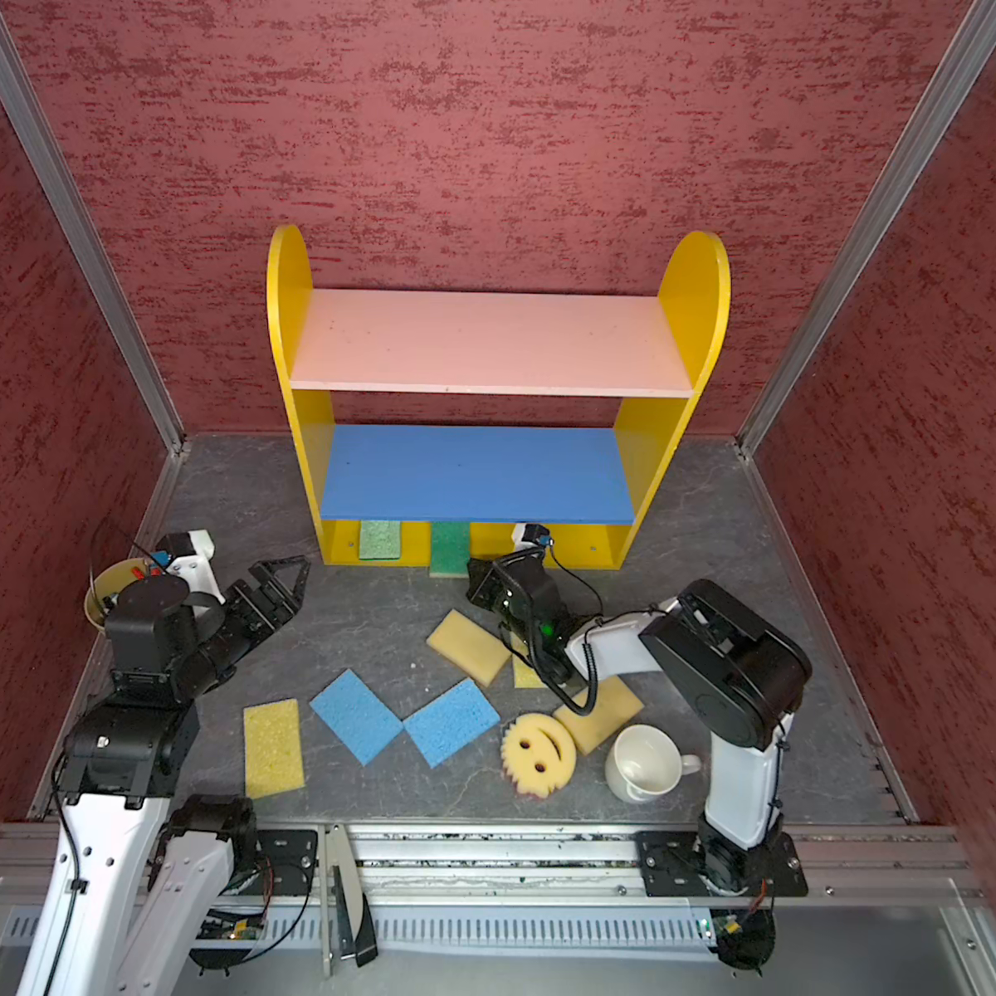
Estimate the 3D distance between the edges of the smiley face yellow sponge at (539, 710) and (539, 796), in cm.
10.9
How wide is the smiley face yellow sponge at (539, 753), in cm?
10.6
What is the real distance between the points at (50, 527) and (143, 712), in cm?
52.7
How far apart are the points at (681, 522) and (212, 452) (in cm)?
92.1
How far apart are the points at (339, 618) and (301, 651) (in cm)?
7.8
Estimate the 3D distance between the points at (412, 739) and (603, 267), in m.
0.788
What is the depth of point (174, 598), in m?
0.505
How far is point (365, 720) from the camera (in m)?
0.853
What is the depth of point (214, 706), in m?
0.883
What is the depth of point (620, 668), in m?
0.664
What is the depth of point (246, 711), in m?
0.862
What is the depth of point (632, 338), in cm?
79.3
